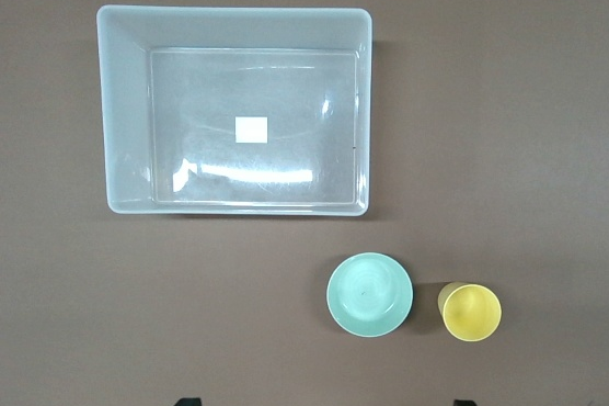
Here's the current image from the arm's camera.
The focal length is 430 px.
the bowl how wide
12.5 centimeters

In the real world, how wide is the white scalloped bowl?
I can't tell, because I don't see any white scalloped bowl.

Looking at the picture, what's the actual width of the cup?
8.4 centimeters

